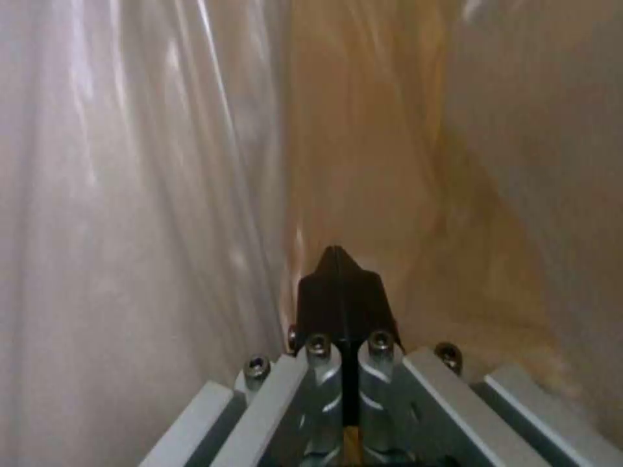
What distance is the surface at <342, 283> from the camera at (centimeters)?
Around 12.2 cm.
